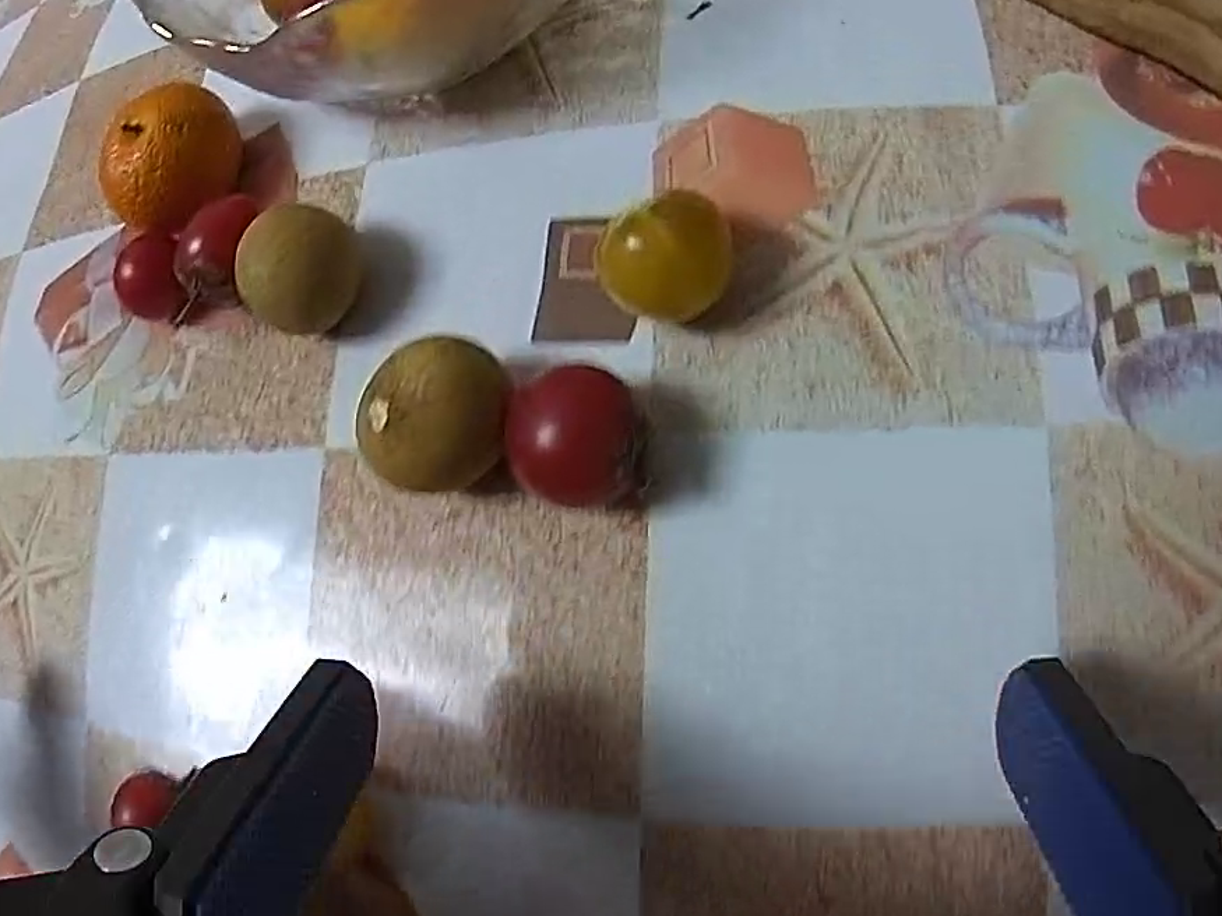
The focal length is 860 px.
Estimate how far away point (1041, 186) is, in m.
0.14
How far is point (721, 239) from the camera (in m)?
0.14
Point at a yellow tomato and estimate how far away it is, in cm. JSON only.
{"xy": [664, 256], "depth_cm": 13.3}
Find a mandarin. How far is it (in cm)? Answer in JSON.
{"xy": [171, 172], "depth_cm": 15.9}
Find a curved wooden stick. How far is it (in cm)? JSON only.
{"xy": [1194, 32], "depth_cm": 13.4}
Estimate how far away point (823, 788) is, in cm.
12.5
